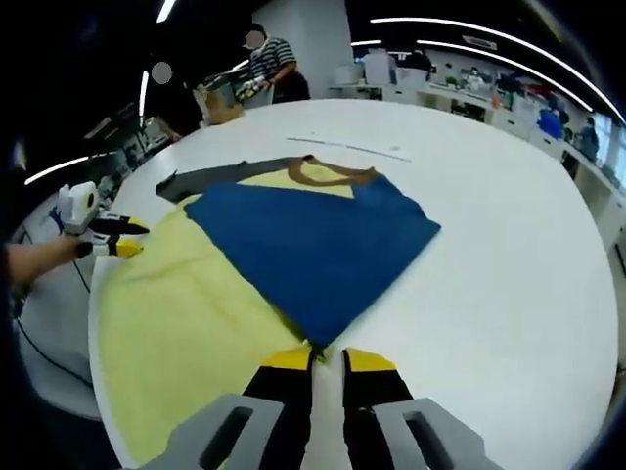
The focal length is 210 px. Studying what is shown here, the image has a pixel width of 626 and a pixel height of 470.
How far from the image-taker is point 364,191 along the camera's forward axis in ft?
0.72

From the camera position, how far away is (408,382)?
97mm

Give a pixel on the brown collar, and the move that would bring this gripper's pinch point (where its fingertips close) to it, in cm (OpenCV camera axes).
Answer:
(328, 173), offset (-0.5, -15.4, 13.0)

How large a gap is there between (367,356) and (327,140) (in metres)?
0.38

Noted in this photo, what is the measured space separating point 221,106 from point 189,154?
63.1cm

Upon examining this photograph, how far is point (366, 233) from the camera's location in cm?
17.5

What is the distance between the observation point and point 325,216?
7.79 inches

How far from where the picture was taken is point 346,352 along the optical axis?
10.2 cm

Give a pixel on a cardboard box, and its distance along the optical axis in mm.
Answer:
(220, 103), 913 mm

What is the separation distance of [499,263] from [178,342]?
28.4cm

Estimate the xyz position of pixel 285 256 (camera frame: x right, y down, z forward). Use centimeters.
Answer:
(-3.2, 0.5, 17.3)

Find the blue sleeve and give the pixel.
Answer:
(313, 240)

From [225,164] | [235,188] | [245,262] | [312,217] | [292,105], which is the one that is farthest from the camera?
[292,105]

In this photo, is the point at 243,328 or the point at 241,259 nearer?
the point at 243,328

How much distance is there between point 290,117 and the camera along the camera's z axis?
0.61 metres

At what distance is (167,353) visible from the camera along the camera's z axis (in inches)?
4.96

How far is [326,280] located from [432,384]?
0.10m

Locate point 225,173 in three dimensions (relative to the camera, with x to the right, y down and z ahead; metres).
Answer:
(-0.181, -0.141, 0.334)

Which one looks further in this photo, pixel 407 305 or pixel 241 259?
pixel 241 259

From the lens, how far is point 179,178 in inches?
15.97
